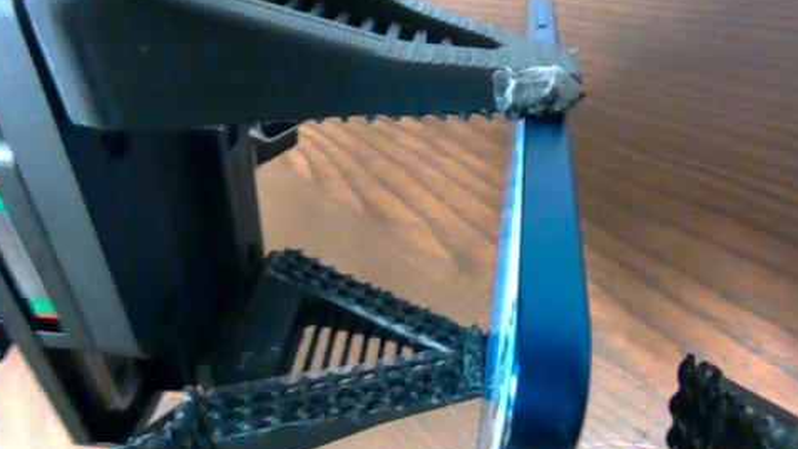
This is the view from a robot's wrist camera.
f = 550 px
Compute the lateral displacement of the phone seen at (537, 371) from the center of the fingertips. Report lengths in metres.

Right by 0.011 metres

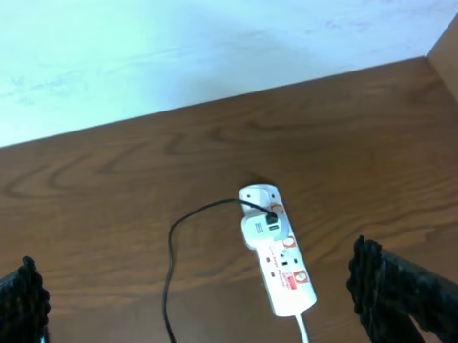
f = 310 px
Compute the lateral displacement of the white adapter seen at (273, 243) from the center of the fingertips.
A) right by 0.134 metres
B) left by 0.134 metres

A) right by 0.134 metres

